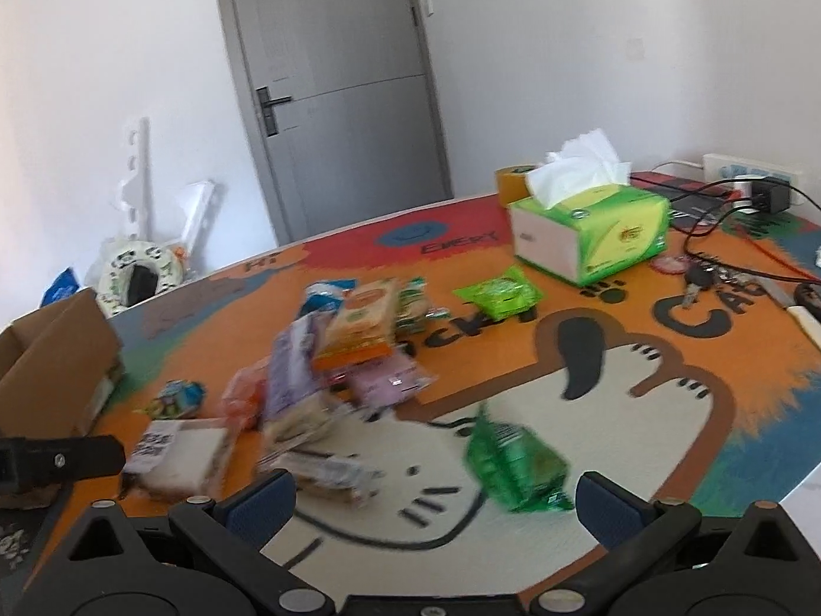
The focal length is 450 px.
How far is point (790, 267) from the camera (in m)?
0.34
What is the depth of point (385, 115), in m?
1.77
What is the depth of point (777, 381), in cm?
22.7
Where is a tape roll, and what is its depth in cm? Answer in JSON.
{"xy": [508, 181], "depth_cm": 57.1}
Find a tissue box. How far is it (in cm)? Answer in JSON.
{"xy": [597, 232], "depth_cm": 33.5}
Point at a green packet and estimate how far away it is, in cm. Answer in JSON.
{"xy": [512, 459], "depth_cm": 17.0}
